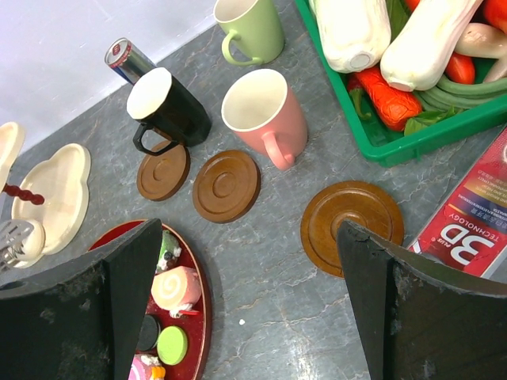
Suppose the left side of the image were blacked out. Would the brown coaster at pixel (358, 201) be hidden?
=> no
Looking at a transparency of this image from the side where it reads correctly, is the brown coaster at pixel (358, 201) to the left or right?
=> right
